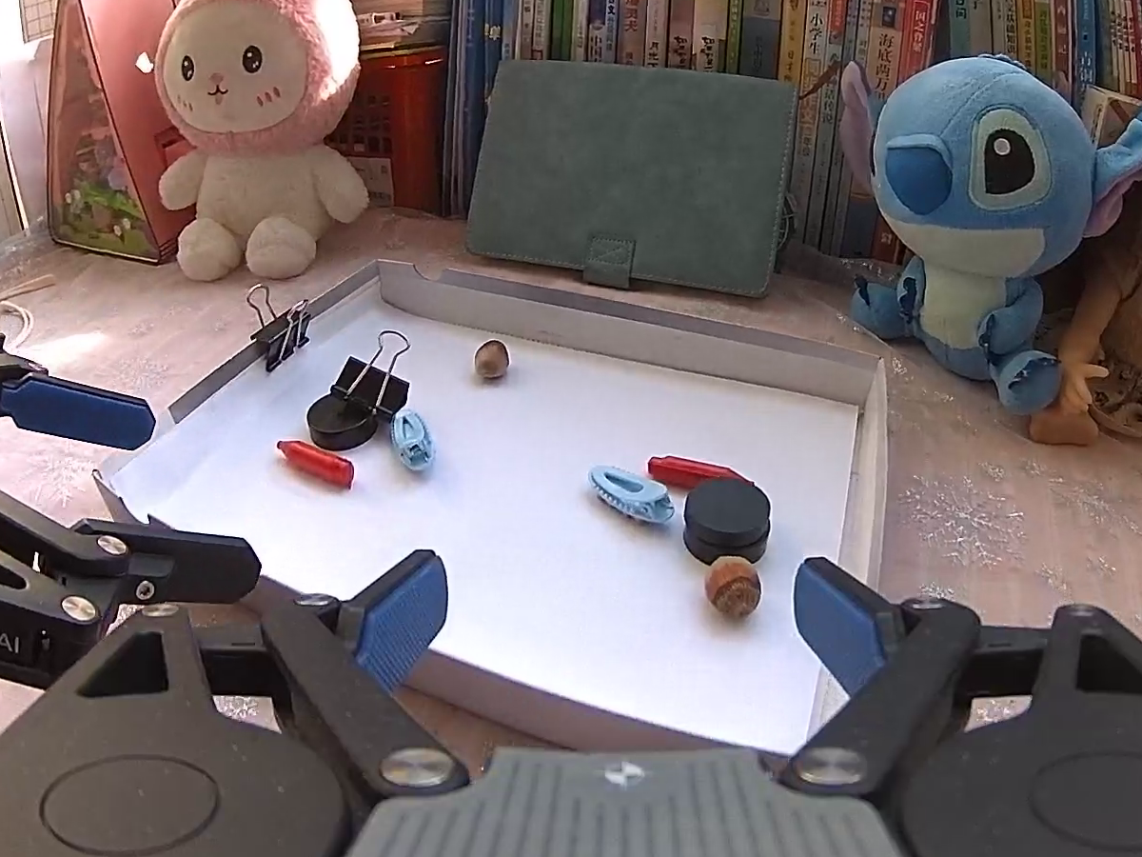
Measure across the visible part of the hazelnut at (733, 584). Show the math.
Actual span ≈ 2.3 cm
Opposite edges: (733, 557), (733, 621)
Span in the image = 621 − 557 = 64 px
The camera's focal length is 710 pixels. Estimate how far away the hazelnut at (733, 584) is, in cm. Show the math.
Distance = focal length × actual span / span in the image = 710 × 2.3 / 64 = 25.5 cm
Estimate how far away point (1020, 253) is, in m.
0.33
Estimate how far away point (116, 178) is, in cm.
45.6
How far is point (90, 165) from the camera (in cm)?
46.3
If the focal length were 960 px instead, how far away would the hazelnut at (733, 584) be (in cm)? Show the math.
Distance = focal length × actual span / span in the image = 960 × 2.3 / 64 = 34.5 cm
